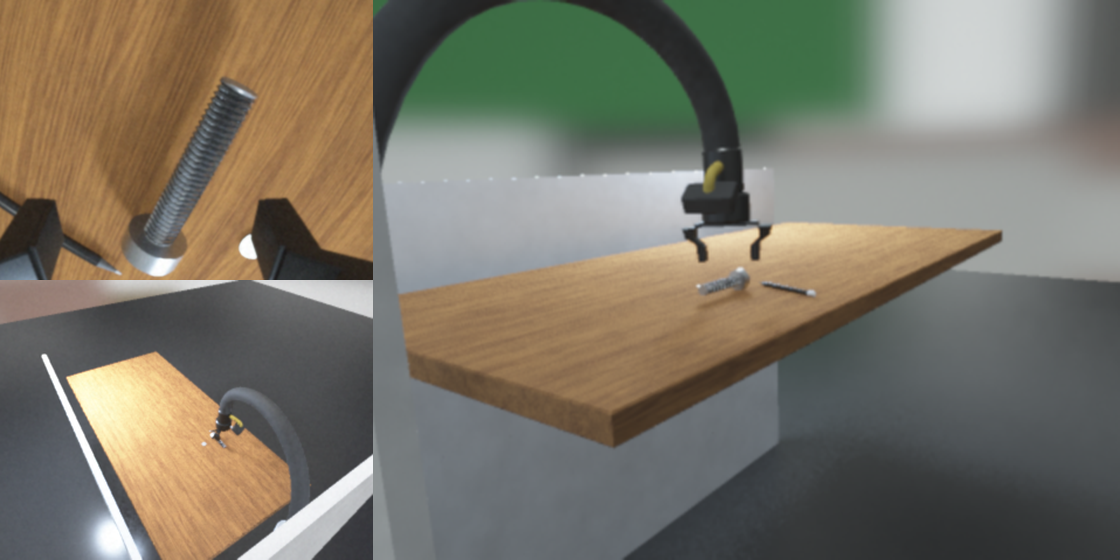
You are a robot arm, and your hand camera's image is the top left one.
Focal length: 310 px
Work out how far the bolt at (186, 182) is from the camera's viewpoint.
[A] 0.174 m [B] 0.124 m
B
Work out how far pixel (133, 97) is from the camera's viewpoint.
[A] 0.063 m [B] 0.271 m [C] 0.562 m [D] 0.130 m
D
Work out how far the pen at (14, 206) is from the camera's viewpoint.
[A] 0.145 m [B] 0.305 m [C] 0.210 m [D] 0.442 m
A
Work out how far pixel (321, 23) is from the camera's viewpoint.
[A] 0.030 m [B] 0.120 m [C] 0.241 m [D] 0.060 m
B
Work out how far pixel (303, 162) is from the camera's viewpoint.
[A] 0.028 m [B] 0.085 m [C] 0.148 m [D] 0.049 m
C
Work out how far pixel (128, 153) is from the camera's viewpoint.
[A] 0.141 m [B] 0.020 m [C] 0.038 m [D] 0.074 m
A
